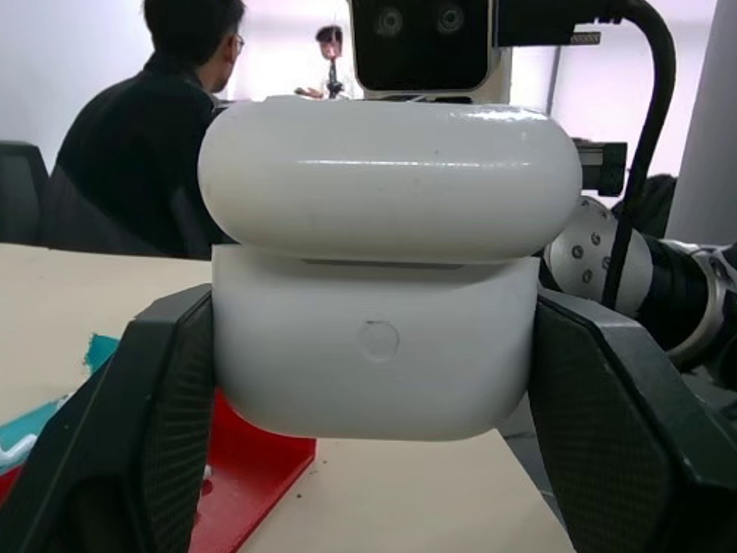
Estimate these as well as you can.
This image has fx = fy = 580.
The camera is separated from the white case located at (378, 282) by 3.4 inches.
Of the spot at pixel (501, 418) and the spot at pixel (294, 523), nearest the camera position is the spot at pixel (501, 418).
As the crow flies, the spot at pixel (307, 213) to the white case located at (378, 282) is 0.6 inches.
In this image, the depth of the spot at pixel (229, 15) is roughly 41.6 inches.
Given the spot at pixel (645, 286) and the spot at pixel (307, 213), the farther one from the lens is the spot at pixel (645, 286).
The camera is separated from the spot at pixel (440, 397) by 3.4 inches.
